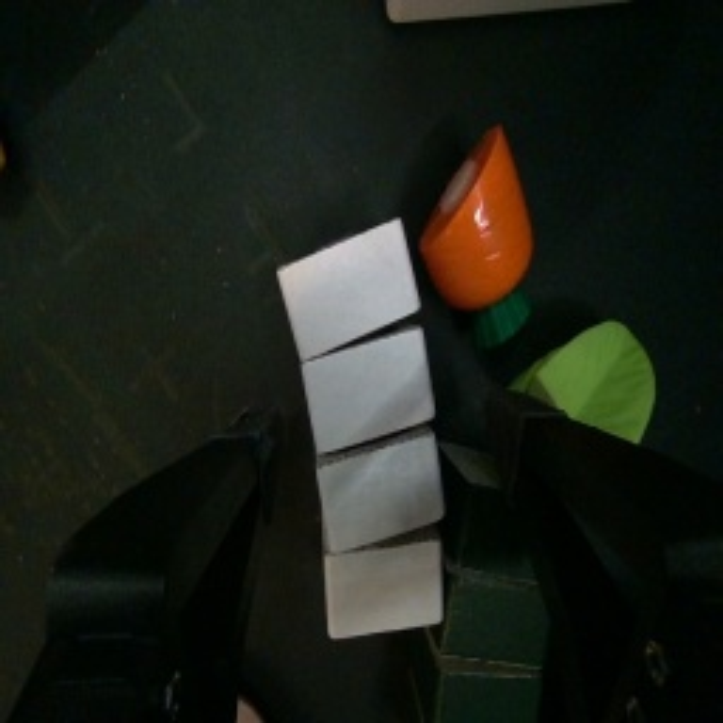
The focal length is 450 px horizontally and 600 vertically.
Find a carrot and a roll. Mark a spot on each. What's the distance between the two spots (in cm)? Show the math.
Carrot: at (478, 221), depth ≈ 14.0 cm
Roll: at (362, 354), depth ≈ 13.4 cm
Difference across the image ≈ 4.8 cm
Depth difference = 14.0 − 13.4 = 0.6 cm
Distance = √(difference across the image² + depth difference²) = √(4.8² + 0.6²) = 4.8 cm
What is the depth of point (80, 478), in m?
0.16
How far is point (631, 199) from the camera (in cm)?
18.1
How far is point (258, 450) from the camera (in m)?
0.12
